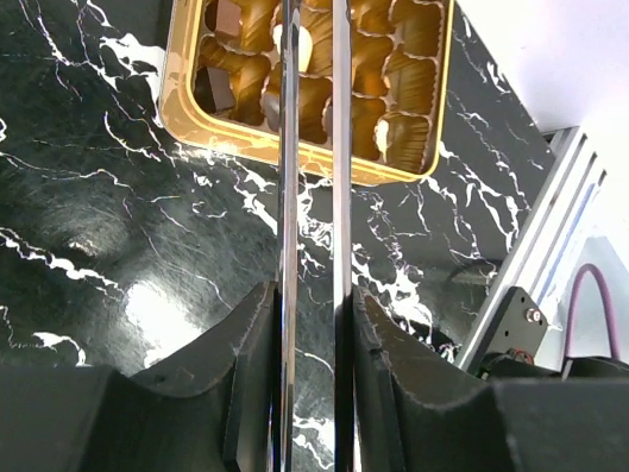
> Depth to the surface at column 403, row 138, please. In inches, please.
approx. 13.9 in
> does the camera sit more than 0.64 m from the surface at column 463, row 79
no
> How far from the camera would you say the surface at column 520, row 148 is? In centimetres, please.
approx. 47.1 cm
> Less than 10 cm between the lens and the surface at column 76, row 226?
no
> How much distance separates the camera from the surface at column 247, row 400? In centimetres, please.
approx. 8.0 cm
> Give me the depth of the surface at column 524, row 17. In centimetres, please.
approx. 45.7 cm
